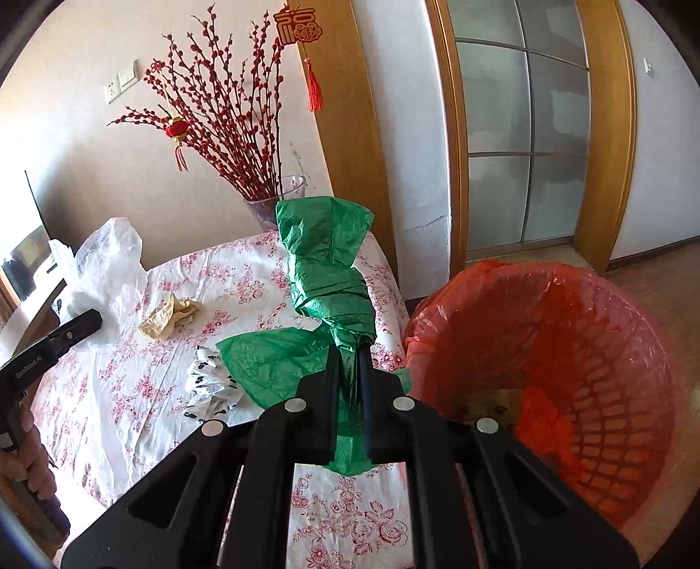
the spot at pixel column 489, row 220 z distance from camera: 1.20 m
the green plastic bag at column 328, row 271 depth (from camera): 0.13 m
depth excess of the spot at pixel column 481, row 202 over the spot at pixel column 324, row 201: 1.01 m
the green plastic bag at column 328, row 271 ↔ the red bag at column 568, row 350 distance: 0.32 m
